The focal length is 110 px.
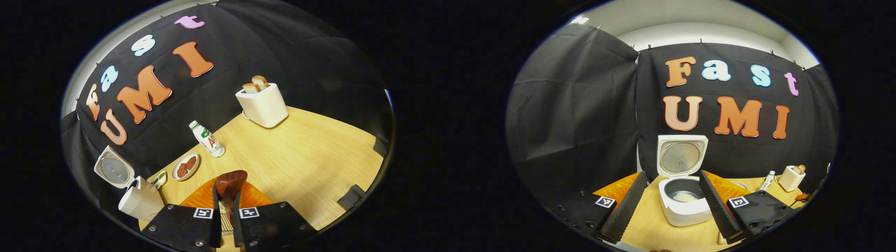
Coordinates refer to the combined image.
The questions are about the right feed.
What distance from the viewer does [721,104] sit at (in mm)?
775

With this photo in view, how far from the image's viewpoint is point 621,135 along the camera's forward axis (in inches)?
34.62

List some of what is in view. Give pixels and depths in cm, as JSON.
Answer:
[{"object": "little white rice", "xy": [683, 197], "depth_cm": 47.9}]

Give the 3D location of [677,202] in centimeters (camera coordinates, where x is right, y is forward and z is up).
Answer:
(2.0, 34.4, -32.9)

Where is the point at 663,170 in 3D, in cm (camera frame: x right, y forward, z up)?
(-3.8, 50.0, -23.5)

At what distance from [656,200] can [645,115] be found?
814 millimetres

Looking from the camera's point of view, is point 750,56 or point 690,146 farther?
point 750,56

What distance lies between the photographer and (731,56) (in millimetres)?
707

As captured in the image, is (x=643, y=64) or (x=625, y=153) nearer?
(x=625, y=153)

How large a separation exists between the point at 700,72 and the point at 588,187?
4.380 feet

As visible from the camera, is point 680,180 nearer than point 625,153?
Yes

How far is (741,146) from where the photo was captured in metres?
0.746

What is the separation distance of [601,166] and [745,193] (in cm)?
86.9

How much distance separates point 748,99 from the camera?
0.707m

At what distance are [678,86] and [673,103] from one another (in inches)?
7.12

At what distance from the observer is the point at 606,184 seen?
0.667 meters

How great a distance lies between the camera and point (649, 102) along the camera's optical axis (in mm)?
1018

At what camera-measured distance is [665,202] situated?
1.117 feet
